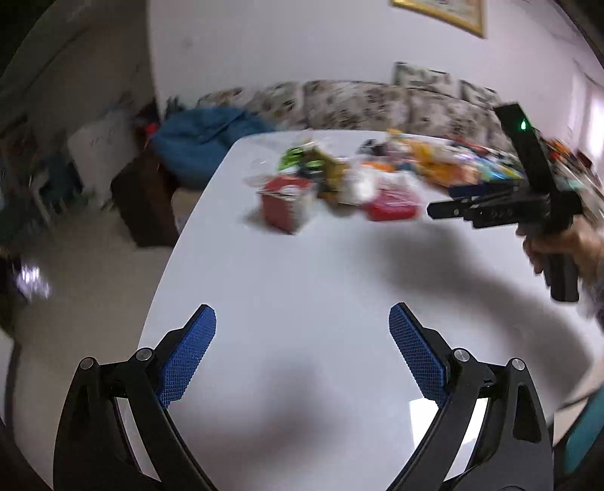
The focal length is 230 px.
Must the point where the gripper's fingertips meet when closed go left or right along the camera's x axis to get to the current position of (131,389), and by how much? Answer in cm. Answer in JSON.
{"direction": "left", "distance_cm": 5.5}

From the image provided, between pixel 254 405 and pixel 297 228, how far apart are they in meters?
0.216

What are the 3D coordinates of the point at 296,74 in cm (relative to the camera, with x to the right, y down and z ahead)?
(-4.5, -126.6, 137.8)

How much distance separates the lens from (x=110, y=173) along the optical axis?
2.023 meters

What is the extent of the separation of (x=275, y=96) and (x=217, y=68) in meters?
0.549

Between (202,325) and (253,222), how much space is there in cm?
24.7

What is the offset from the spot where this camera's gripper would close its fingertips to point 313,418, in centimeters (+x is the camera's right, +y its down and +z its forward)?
(0.8, 9.8, 1.6)

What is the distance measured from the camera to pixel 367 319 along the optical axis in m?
0.209

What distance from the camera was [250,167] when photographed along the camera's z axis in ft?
1.593

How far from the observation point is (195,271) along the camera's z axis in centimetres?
27.0

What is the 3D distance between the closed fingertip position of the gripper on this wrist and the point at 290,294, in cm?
10.9

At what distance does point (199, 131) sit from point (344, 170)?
47.83 inches

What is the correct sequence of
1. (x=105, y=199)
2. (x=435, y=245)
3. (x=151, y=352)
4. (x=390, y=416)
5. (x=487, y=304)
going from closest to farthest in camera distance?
(x=151, y=352), (x=390, y=416), (x=487, y=304), (x=435, y=245), (x=105, y=199)

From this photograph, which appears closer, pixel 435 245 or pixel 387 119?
pixel 435 245

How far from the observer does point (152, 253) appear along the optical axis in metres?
1.433

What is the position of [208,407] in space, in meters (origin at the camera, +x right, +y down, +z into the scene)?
(-0.080, 0.136, 0.153)

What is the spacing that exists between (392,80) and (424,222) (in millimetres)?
1768

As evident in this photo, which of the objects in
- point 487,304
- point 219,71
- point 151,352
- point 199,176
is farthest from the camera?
point 219,71

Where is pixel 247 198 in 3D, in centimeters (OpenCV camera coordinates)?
(-9.4, -8.3, 38.5)

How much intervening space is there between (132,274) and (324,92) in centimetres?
182.5

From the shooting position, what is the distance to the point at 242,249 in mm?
292

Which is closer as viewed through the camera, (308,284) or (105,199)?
(308,284)

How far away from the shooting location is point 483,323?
182 mm

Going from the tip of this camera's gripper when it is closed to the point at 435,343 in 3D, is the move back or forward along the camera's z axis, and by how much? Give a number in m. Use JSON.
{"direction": "back", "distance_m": 0.056}

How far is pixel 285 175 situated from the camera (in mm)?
310

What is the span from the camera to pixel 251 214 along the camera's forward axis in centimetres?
34.8

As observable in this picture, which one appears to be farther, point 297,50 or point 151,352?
point 297,50
